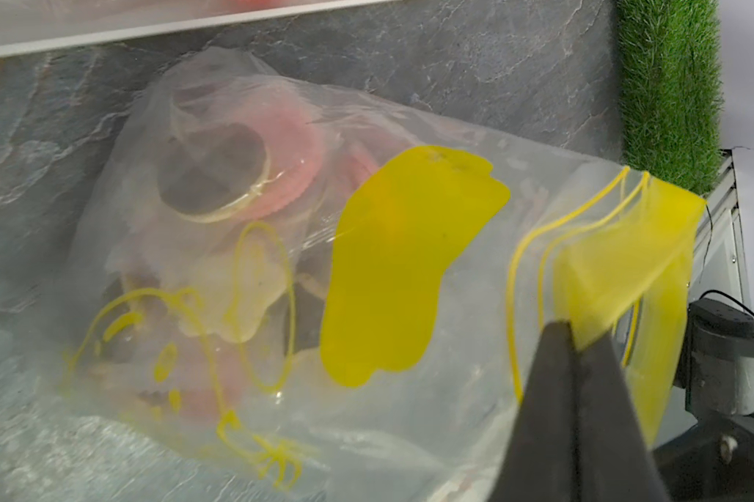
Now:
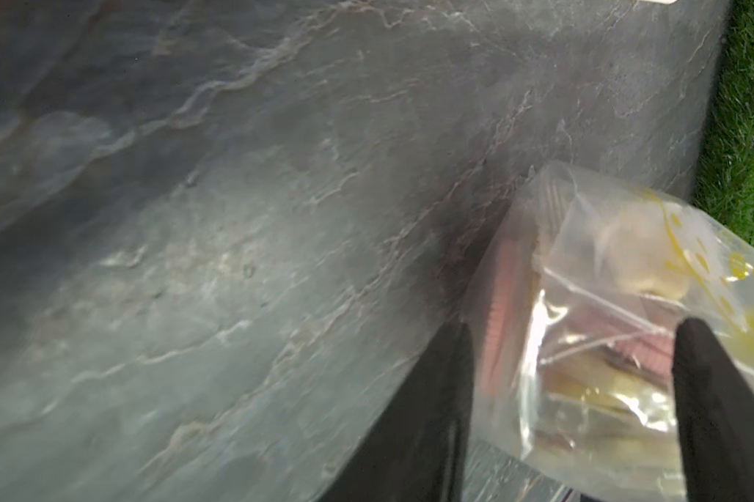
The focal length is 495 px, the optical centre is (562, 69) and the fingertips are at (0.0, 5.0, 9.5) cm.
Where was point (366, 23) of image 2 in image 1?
[204, 63]
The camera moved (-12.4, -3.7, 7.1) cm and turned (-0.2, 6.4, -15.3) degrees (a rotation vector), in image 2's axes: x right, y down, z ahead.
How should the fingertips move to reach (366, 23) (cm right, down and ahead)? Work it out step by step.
Same point in image 1: (204, 63)
Lens distortion: small
With the camera's turn undone = (204, 63) rotated by (0.2, -6.4, 15.3) degrees = (129, -50)
Shift in x = 129 - 366 = -237 px
Pixels from centre = 129 - 562 = -433 px
Depth = (focal length × move right - pixels from centre × move ahead) / shift = (495 × (-12.4) - (-433) × 7.1) / (-237) = (-6138 - (-3074.3)) / (-237) = -3063.7 / (-237) = 12.9 cm
Right of the camera = (x - centre x) × depth / focal length = (366 - 562) × 12.9 / 495 = -5.1 cm
Down from the camera = (y - centre y) × depth / focal length = (23 - 69) × 12.9 / 495 = -1.2 cm
Offset = (right, down, depth) - fingertips = (-5.1, -1.2, 12.9) - (0.0, 5.0, 9.5) = (-5.1, -6.2, 3.4) cm
Between the fingers? no
